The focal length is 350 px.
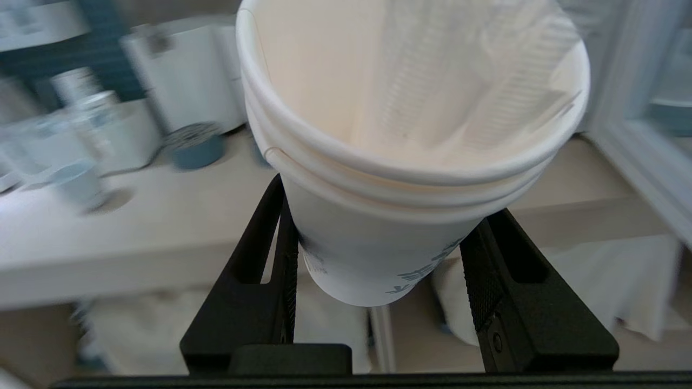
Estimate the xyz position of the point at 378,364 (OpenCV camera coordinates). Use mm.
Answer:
(67, 408, 821)

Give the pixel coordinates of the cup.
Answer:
[378, 242]

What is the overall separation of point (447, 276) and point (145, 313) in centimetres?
73.3

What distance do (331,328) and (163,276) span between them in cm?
40.7

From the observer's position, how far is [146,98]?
2.679ft

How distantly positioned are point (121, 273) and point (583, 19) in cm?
85.9

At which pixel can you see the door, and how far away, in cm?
[626, 124], 51.9 cm

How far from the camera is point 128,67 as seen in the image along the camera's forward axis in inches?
30.80

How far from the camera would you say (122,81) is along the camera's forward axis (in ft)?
2.619

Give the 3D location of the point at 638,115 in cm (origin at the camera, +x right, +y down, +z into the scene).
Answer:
(42.6, -11.1, 51.7)

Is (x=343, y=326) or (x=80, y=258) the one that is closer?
(x=80, y=258)

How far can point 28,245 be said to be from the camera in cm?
59.5

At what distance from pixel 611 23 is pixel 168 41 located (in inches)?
29.81

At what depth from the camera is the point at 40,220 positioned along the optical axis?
653mm

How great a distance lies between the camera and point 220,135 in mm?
755

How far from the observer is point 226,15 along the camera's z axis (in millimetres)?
698

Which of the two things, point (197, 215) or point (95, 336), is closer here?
point (197, 215)

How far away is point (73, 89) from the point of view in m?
0.717

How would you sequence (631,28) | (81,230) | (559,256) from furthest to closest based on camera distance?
(559,256)
(81,230)
(631,28)
